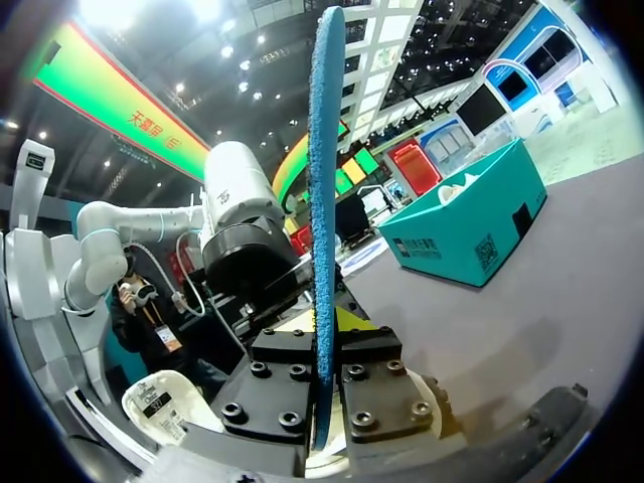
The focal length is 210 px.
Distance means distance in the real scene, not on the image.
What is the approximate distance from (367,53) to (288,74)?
9.006 feet

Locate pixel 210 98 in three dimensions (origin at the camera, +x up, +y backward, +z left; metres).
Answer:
(3.626, -4.338, 3.144)

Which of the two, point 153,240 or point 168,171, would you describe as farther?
point 168,171

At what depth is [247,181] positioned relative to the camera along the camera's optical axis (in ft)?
0.833

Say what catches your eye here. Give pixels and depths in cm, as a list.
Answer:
- insole [325,202]: 6.6 cm

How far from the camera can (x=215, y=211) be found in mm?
235

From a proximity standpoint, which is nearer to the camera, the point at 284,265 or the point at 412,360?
the point at 284,265

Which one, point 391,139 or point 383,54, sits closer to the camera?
point 383,54

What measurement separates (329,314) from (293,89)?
7.227 metres

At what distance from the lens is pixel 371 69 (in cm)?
585.9

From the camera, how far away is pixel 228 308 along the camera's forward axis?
75.73 inches

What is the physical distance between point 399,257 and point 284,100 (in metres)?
6.984

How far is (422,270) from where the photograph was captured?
0.458 meters

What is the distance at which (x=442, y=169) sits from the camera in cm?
670.3

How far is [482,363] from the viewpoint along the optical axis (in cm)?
13.8

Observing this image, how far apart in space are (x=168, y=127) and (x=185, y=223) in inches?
229.27

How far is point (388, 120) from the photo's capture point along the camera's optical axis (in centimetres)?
796.6

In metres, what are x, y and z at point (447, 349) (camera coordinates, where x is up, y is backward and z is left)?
(-0.141, -0.196, -0.144)
